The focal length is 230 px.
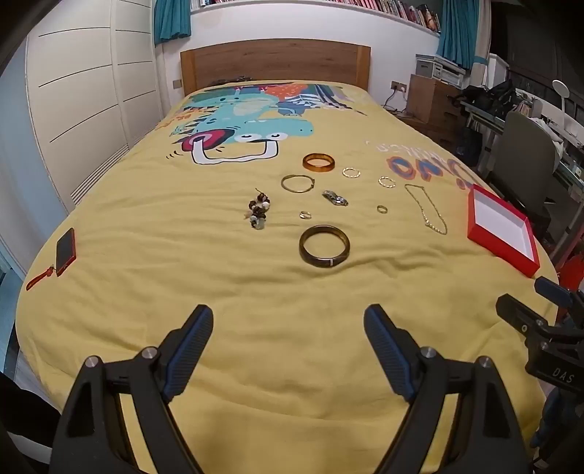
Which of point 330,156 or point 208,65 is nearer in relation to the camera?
point 330,156

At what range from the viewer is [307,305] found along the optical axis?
26.7 cm

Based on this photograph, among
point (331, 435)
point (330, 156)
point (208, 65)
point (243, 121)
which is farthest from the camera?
point (208, 65)

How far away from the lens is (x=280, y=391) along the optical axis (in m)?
0.19

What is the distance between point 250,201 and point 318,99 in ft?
3.74

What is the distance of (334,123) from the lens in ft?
2.58

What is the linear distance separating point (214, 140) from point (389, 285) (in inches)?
25.49

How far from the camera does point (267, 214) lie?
379 mm

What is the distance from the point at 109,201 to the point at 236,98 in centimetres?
110.0

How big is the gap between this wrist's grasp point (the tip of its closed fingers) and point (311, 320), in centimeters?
13.5

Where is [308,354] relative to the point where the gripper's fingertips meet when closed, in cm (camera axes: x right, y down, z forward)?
(2.1, 8.2, 9.0)

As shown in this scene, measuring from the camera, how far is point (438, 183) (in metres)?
0.47

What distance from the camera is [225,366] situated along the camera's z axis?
211mm

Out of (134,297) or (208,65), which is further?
(208,65)

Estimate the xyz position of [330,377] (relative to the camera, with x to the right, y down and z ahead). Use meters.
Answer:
(0.043, 0.136, 0.200)

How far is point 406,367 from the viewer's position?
65 mm

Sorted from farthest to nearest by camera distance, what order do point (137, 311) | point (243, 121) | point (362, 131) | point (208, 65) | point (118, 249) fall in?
point (208, 65) → point (243, 121) → point (362, 131) → point (118, 249) → point (137, 311)

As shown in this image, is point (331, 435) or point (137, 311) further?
point (137, 311)

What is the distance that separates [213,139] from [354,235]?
56.8 cm

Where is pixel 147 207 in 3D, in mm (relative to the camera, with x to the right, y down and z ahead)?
(-305, -83, 409)

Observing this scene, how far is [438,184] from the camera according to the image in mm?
467

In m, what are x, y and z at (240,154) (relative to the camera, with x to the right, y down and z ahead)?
(-0.127, -0.242, 0.547)

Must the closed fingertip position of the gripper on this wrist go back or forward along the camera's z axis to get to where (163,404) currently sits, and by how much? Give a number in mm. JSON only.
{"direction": "back", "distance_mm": 84}

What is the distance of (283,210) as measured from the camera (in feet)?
1.27

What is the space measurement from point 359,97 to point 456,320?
1487mm

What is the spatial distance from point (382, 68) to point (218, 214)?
2.06 m

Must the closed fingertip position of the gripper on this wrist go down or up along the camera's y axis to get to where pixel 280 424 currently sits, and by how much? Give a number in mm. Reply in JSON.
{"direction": "down", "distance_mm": 131}
